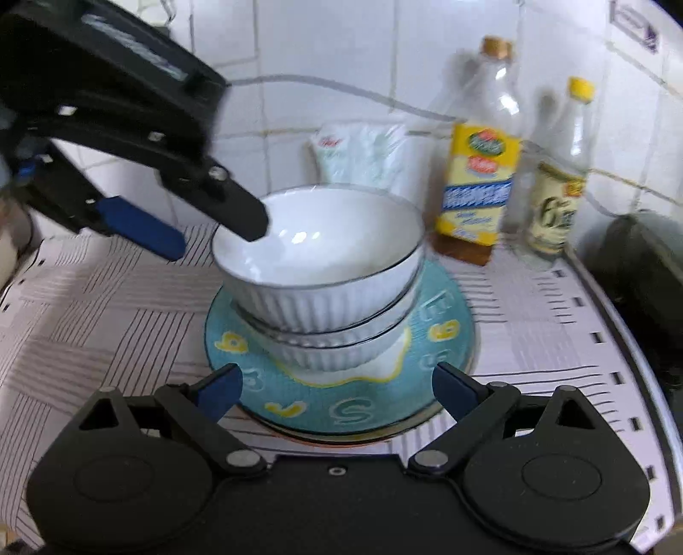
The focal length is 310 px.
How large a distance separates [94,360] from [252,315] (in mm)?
224

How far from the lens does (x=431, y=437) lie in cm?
20.4

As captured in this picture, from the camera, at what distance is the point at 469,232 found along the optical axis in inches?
13.08

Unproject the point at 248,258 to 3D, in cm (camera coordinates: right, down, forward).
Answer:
(-5.5, -2.3, 19.0)

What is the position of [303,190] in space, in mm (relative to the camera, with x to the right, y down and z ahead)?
(-23, -75, 215)

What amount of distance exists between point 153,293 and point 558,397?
370mm

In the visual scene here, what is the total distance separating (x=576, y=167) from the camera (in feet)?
0.841

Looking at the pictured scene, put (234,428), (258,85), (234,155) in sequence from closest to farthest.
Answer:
(234,428) < (258,85) < (234,155)

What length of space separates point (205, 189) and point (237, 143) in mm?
293

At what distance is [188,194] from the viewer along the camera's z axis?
0.106 metres

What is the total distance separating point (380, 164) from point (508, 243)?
217 millimetres

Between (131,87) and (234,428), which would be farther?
(234,428)

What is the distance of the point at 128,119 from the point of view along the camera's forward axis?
7.1 cm

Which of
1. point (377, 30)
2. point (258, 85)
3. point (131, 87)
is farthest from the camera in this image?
point (258, 85)

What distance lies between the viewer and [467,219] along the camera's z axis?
324 mm

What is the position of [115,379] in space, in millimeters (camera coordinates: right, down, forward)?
(-204, 77, 235)

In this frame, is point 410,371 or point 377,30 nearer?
point 410,371

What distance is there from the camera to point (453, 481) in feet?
0.168

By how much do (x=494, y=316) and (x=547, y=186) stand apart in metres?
0.166

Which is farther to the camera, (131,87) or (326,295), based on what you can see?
(326,295)

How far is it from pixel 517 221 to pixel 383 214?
0.306 metres

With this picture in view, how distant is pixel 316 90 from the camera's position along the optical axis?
0.999 feet

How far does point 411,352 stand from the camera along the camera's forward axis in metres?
0.227
